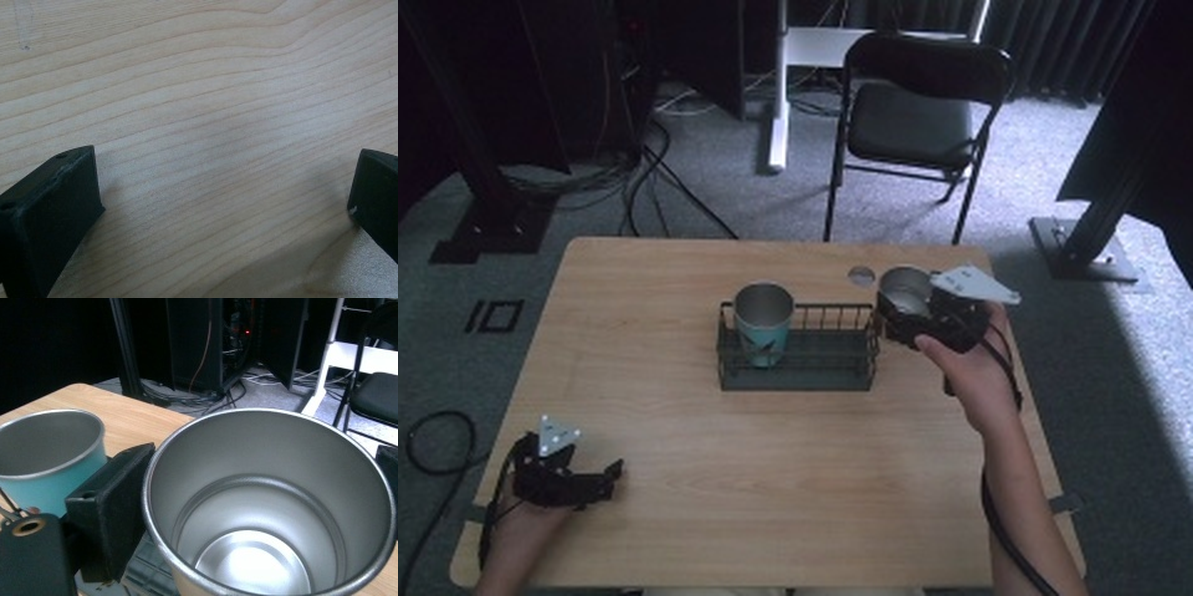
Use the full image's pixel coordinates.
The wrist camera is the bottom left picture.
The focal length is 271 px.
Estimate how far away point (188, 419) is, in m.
0.519
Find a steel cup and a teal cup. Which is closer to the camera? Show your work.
Steel cup: pixel (265, 503), depth ≈ 13.0 cm
Teal cup: pixel (40, 460), depth ≈ 24.0 cm
Depths: 13.0 < 24.0
Closer: steel cup
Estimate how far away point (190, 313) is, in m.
1.415
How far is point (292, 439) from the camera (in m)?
0.110
